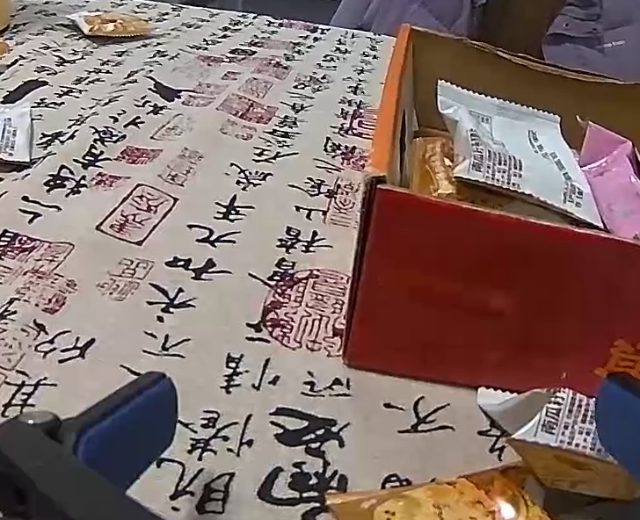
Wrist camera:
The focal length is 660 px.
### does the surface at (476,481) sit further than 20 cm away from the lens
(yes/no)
no

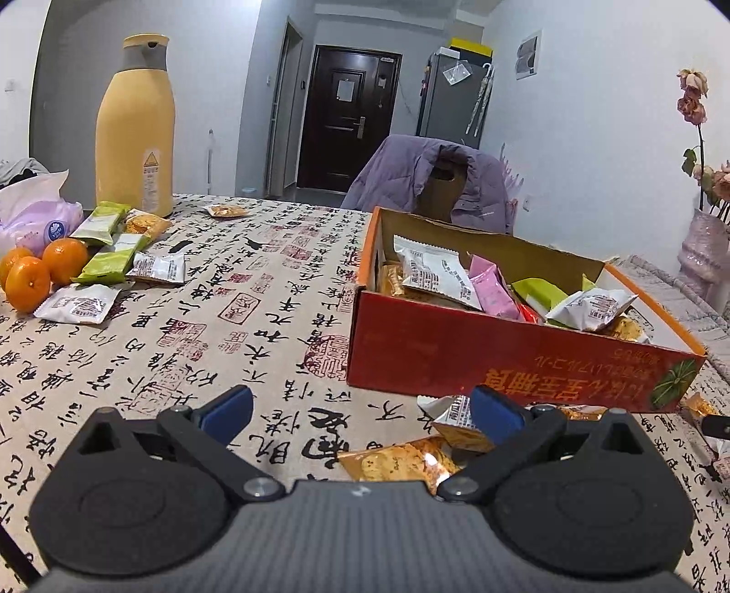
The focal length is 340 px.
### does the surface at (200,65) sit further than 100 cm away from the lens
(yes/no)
yes

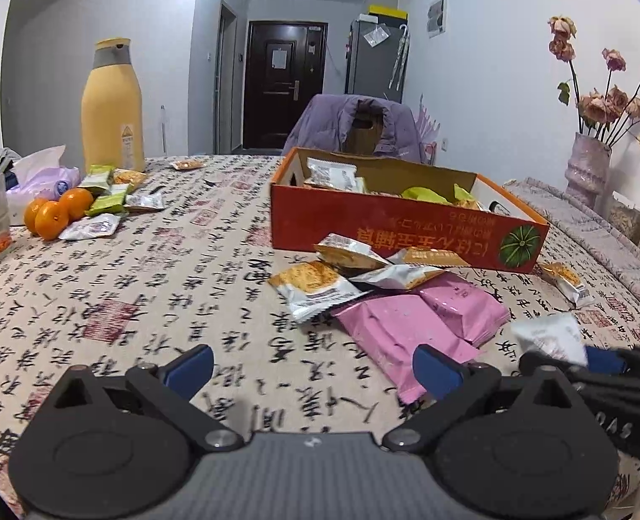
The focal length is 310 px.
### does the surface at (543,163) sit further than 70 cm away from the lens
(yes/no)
yes

